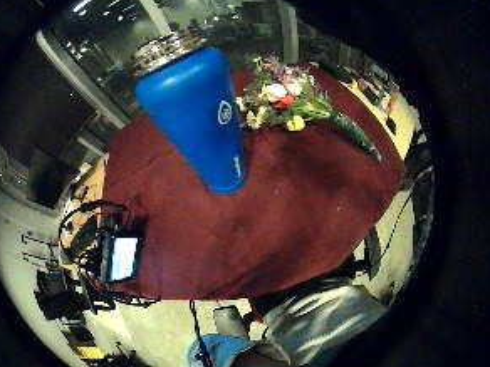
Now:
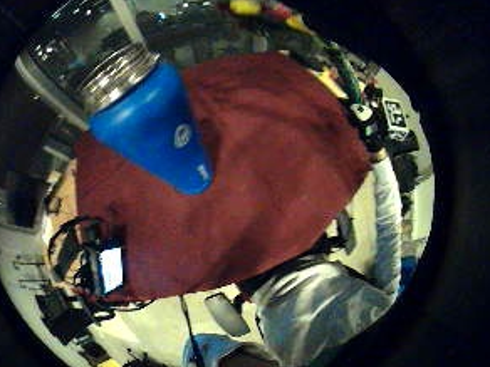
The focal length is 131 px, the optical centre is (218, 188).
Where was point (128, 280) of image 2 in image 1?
[138, 274]
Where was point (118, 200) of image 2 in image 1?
[145, 191]
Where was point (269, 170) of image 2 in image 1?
[303, 174]
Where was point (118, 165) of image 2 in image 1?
[150, 159]
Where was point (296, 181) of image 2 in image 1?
[330, 189]
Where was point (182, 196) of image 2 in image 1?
[210, 195]
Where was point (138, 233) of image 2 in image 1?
[160, 227]
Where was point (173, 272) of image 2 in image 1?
[189, 272]
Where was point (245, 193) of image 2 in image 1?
[278, 197]
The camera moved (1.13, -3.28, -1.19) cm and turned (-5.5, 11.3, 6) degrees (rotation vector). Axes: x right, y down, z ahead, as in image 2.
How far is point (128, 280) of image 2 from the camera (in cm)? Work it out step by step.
In image 1: (138, 274)
Lens distortion: too large to triangulate
Depth: about 33.2 cm
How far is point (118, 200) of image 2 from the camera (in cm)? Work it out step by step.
In image 1: (145, 191)
Lens distortion: too large to triangulate
Depth: about 38.4 cm
